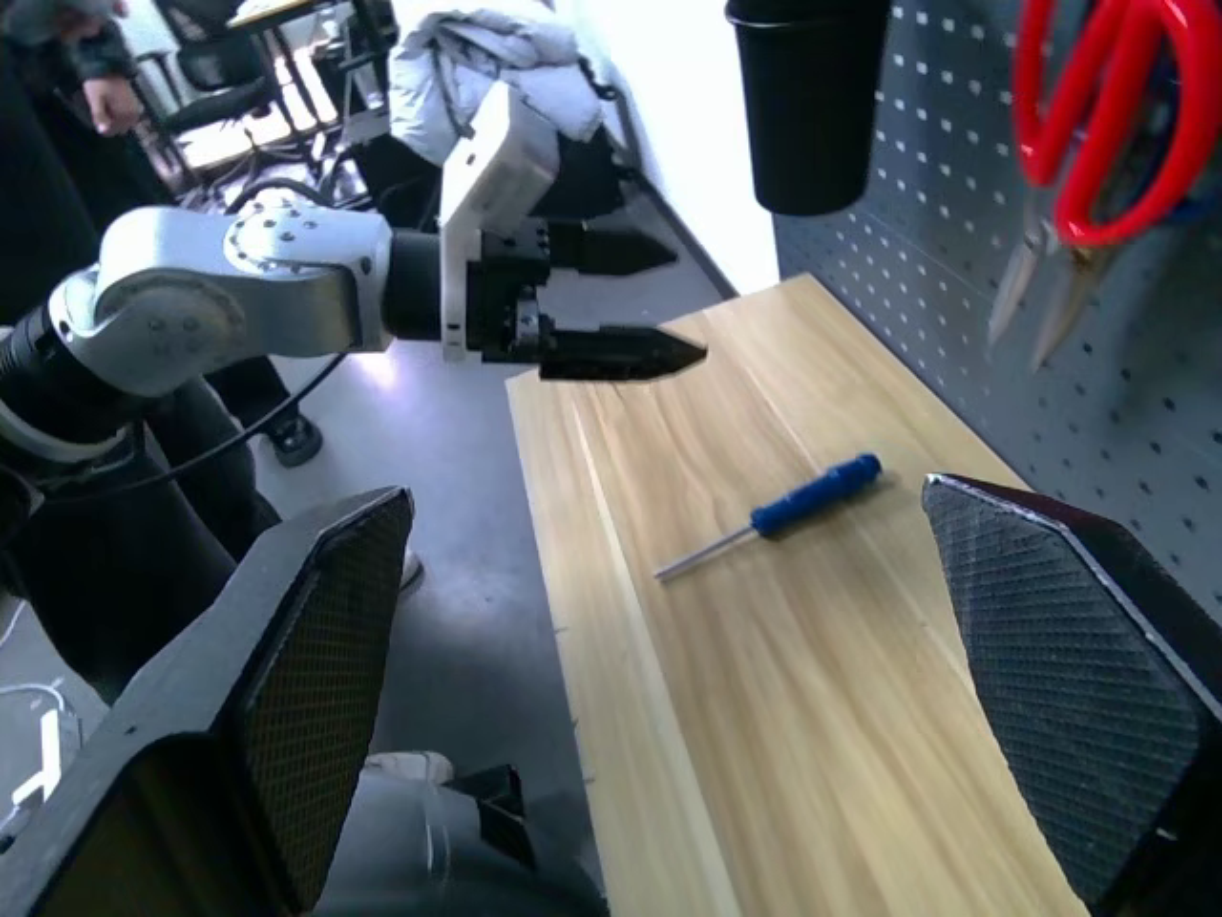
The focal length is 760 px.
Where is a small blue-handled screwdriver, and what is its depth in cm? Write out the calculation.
Pixel: (854, 476)
Edges: (659, 578), (879, 462)
Size in the image = √((879 - 659)² + (578 - 462)²) = 249 px
Physical size ≈ 15.3 cm
Depth = focal length × physical size / size in the image = 760 × 15.3 / 249 = 46.7 cm
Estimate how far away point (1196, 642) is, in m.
0.061
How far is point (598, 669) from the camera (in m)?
0.427
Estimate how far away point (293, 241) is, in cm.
32.0
